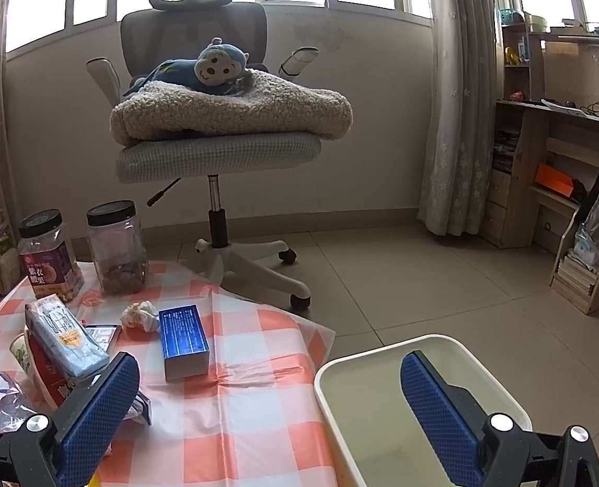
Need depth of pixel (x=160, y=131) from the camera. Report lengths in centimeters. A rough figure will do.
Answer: About 61 cm.
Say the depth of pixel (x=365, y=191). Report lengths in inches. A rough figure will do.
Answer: About 61 in.
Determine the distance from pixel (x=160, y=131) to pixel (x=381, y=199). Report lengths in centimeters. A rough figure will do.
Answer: About 120 cm.
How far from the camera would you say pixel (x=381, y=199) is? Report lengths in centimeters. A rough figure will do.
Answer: About 158 cm.
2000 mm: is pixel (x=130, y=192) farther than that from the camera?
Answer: No.
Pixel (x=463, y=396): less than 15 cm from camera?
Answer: Yes.
